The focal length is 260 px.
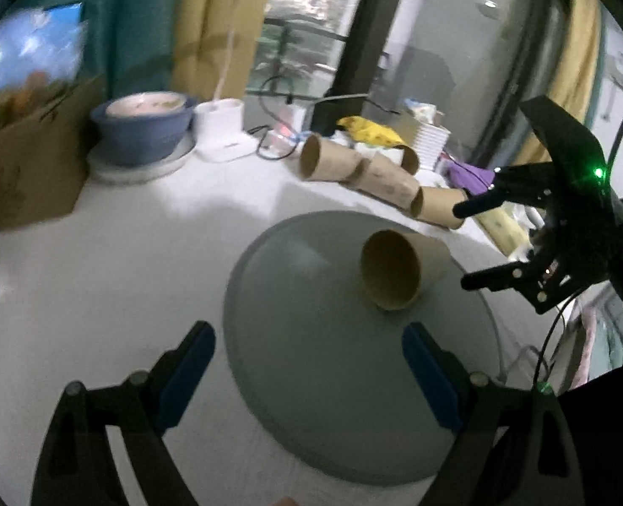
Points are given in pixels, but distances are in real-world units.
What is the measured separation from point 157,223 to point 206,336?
19.4cm

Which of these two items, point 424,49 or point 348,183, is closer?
point 348,183

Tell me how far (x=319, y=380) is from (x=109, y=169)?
0.345m

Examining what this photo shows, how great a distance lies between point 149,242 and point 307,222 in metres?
0.176

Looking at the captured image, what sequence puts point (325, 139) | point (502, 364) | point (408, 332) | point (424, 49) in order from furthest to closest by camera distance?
point (424, 49) → point (325, 139) → point (502, 364) → point (408, 332)

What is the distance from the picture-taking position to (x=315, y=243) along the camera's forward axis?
277mm

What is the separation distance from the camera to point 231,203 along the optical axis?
29.4 centimetres

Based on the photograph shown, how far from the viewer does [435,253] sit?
0.729ft

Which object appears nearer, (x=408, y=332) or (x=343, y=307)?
(x=408, y=332)

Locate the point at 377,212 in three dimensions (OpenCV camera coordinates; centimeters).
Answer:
(9.7, -6.0, 36.5)

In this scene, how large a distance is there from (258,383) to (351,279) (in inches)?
5.39

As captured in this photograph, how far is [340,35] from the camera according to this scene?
45.1cm

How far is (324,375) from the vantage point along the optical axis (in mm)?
175

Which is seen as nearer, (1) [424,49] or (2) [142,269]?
(2) [142,269]

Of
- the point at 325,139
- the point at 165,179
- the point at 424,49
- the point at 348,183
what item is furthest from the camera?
the point at 424,49

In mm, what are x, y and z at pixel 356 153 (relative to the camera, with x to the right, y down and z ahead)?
(69, -153, 372)

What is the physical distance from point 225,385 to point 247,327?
0.162 ft

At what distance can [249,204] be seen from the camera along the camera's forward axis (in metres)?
0.300

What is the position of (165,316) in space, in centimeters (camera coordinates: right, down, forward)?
(-11.3, 4.9, 17.3)

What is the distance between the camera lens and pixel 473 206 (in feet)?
0.693

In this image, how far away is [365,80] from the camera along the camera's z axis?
498 millimetres

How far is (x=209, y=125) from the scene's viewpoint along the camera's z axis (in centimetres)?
34.4

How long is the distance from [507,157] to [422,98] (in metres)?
0.700
